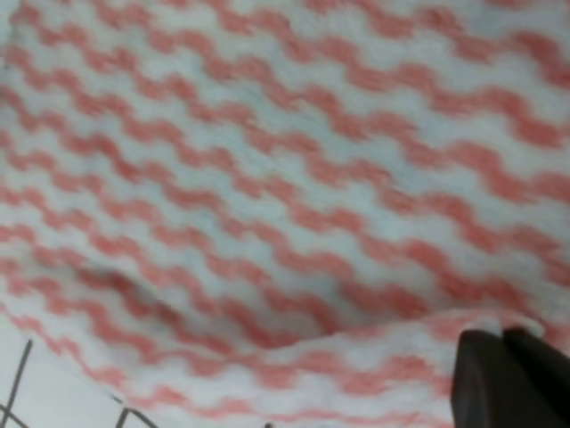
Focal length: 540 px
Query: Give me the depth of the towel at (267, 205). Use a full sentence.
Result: Judging by eye, the towel at (267, 205) is 15.8 cm from the camera.
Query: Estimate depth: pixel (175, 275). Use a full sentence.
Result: The camera sees pixel (175, 275) at a depth of 17.3 cm.
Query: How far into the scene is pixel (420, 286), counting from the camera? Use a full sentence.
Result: Pixel (420, 286) is at a depth of 13.9 cm.
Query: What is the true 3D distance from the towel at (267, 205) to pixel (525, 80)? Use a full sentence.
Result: A string stretched from the towel at (267, 205) to pixel (525, 80) would measure 7.3 cm.
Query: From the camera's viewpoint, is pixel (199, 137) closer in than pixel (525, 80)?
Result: No.
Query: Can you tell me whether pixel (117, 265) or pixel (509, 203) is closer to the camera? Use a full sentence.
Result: For pixel (117, 265) versus pixel (509, 203), closer to the camera is pixel (509, 203).
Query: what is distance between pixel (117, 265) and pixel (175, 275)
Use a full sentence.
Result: Measured in 3D, the distance from pixel (117, 265) to pixel (175, 275) is 2.3 cm.
